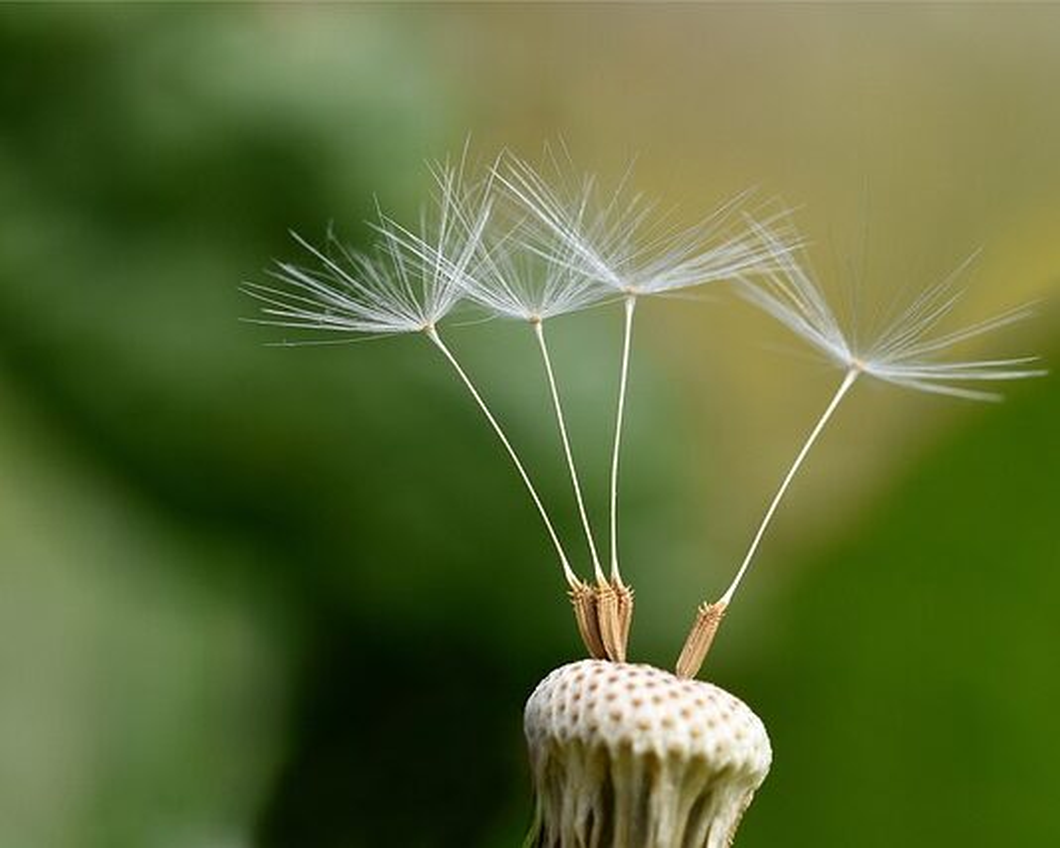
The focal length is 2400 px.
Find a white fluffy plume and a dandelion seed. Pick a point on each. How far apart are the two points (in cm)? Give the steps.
White fluffy plume: at (894, 340), depth ≈ 9.2 cm
Dandelion seed: at (628, 275), depth ≈ 9.1 cm
Difference across the image ≈ 1.0 cm
Depth difference = 9.2 - 9.1 = 0.1 cm
Distance = √(difference across the image² + depth difference²) = √(1.0² + 0.1²) = 1.0 cm
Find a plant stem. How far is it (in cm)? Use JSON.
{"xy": [618, 429], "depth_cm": 9.0}
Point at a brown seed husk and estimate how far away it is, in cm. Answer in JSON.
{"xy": [699, 638], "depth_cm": 8.4}
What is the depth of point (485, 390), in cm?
9.5
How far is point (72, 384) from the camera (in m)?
0.10
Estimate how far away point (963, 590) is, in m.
0.10
